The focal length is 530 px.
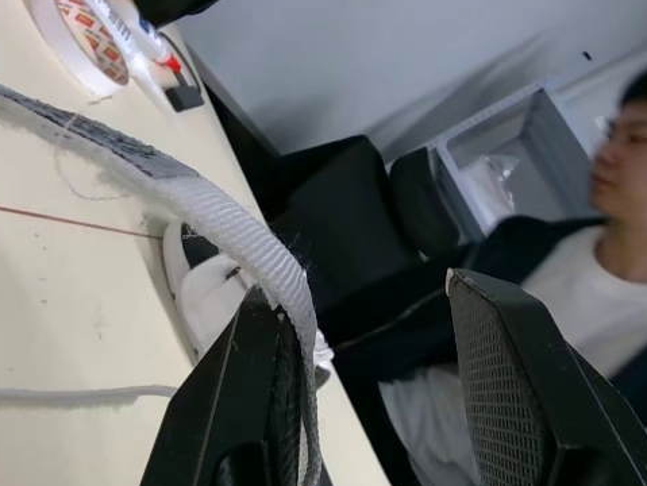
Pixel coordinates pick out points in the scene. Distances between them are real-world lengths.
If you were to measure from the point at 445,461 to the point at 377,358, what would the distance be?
0.20m

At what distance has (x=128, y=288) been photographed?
0.32m

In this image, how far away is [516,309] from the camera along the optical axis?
0.08 m

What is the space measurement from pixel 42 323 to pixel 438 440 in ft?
2.50

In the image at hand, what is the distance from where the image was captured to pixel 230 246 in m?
0.07

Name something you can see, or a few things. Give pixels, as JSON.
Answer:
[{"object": "person", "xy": [597, 313]}]

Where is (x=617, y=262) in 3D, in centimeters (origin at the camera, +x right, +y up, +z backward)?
(48.7, -3.3, -86.8)

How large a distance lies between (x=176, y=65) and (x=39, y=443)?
0.52 meters

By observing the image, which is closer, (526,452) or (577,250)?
(526,452)

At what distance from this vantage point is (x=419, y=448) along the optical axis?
87.3 centimetres

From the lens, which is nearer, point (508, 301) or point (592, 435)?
point (592, 435)

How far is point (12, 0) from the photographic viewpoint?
1.210ft

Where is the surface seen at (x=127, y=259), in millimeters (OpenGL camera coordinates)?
(-125, -11, -340)

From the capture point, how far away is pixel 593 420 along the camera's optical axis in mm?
60

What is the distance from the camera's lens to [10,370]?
20.5cm

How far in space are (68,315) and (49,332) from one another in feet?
0.06

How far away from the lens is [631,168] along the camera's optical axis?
2.705 ft

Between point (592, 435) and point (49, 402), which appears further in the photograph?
point (49, 402)
